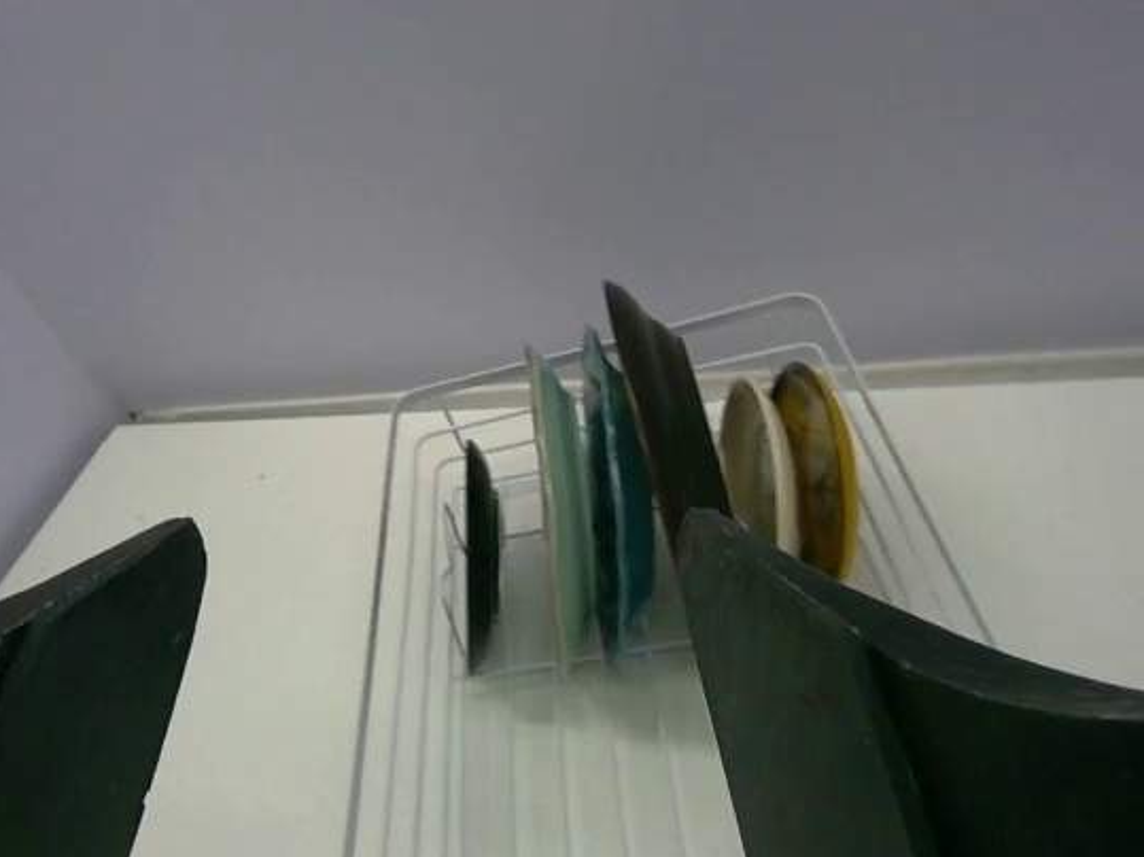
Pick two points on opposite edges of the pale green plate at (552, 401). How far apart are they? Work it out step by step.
True span ≈ 15.0 cm
Edges: (551, 367), (581, 650)
Span in pixels = √((581 − 551)² + (650 − 367)²) = 285 px
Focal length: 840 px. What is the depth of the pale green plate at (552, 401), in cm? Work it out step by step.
Depth = focal length × true span / span in pixels = 840 × 15.0 / 285 = 44.2 cm
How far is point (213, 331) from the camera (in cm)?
83.6
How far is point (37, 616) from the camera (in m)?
0.097
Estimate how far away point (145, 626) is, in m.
0.124
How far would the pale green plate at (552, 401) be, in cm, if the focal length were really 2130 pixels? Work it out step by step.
Depth = focal length × true span / span in pixels = 2130 × 15.0 / 285 = 112.1 cm
